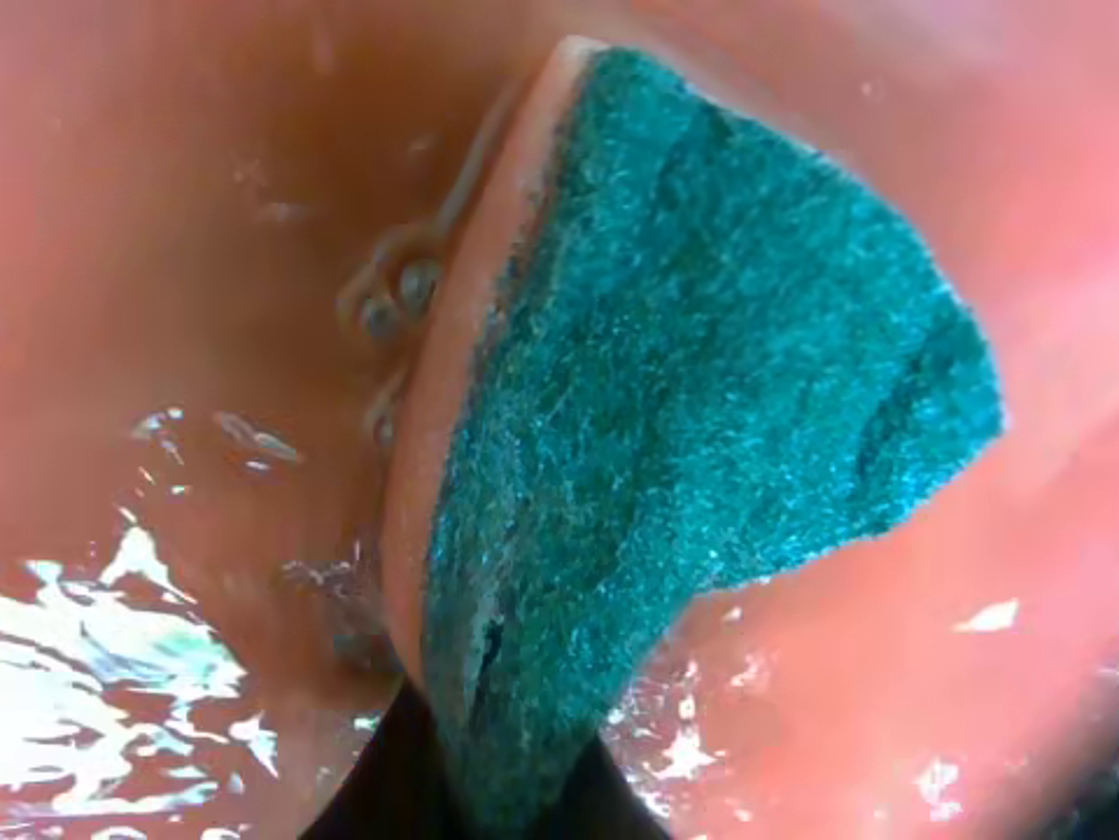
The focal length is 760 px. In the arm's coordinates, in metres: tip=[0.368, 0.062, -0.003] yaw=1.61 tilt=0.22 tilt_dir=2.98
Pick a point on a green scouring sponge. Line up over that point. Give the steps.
Green scouring sponge: pixel (672, 444)
Going straight down, the gripper lands at: (477, 690)
Gap right in the image ≈ 0.016 m
Gap up in the image ≈ 0.038 m
Image right, in the arm's axes = (cos(yaw), sin(yaw)) = (cos(1.61), sin(1.61)) = (-0.039, 0.999)
Image up, in the arm's axes = (-sin(yaw), cos(yaw)) = (-0.999, -0.039)
Move = gap right × image right + gap up × image up = 0.016 × (-0.039, 0.999) + 0.038 × (-0.999, -0.039) = (-0.039, 0.015) m
Goal = tip + move = (0.368, 0.062) + (-0.039, 0.015) = (0.329, 0.077) m
Distance to move = √((-0.039)² + 0.015²) = 0.042 m
Lined up already (within 0.02 m)? 0.042 ≥ 0.02, so no
